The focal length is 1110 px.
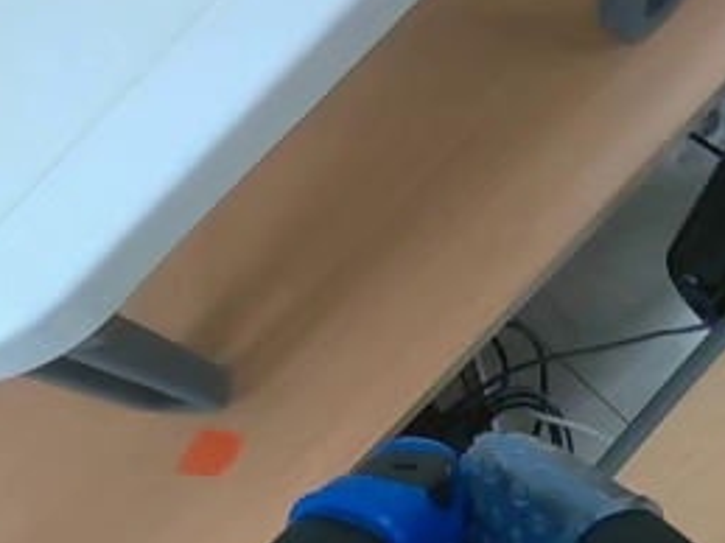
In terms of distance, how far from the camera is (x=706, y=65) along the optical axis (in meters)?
0.469

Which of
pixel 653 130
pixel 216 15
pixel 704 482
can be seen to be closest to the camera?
pixel 216 15

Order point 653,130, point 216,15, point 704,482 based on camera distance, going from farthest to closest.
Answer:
point 653,130 → point 704,482 → point 216,15

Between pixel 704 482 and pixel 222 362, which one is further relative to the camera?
pixel 222 362

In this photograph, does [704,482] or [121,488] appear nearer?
[704,482]

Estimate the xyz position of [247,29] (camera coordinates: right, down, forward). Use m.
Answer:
(-0.025, -0.052, 0.252)

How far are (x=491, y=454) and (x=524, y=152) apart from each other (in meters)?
0.356

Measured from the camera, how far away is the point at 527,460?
12.0cm

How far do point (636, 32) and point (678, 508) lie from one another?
19.1 cm

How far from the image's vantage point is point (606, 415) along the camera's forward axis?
3.444 feet

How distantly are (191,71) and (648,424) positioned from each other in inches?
9.81

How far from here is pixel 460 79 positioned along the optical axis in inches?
18.99

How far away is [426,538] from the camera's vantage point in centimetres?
11.4

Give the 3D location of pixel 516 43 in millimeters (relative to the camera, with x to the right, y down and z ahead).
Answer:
(64, -94, 482)

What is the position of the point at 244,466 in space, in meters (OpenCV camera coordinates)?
(-0.050, 0.082, 0.460)

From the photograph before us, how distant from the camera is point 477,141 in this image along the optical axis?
0.475 m

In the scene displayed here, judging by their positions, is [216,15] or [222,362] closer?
[216,15]

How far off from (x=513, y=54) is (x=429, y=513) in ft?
1.269

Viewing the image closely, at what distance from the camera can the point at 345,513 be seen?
0.107 meters

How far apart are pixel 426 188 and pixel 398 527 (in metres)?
0.372

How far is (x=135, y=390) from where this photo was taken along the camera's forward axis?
0.390m

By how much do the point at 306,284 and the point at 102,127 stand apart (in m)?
0.227

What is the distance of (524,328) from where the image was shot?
1.084m
